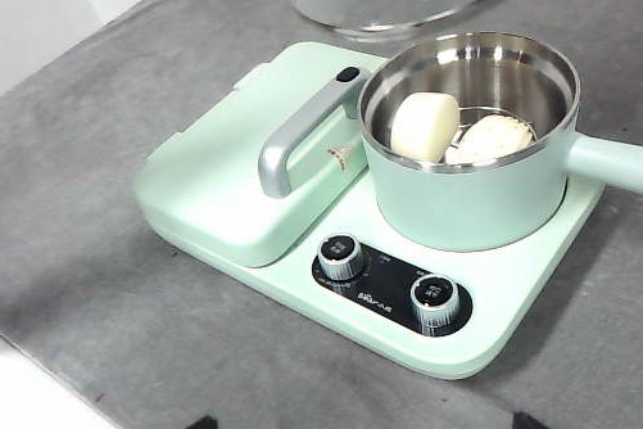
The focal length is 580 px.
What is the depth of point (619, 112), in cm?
59.3
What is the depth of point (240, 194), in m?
0.477
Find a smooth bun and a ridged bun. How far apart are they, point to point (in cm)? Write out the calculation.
Smooth bun: pixel (422, 126), depth ≈ 43.8 cm
Ridged bun: pixel (496, 139), depth ≈ 41.7 cm
Difference across the image ≈ 5.3 cm
Depth difference = 43.8 − 41.7 = 2.1 cm
Straight-line distance = √(difference across the image² + depth difference²) = √(5.3² + 2.1²) = 5.7 cm
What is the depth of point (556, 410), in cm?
41.0
